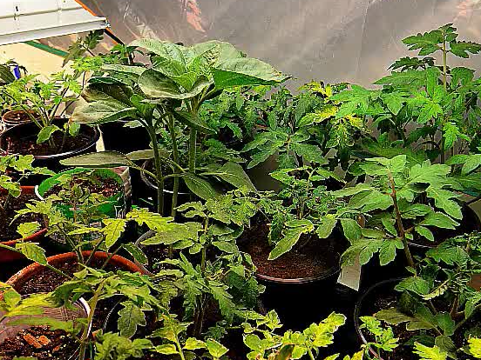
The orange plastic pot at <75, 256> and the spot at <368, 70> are 42.8 cm apart.
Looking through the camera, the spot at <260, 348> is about 40.3 cm away.
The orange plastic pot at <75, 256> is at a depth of 58.8 cm.
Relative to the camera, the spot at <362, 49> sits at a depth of 76.5 cm.
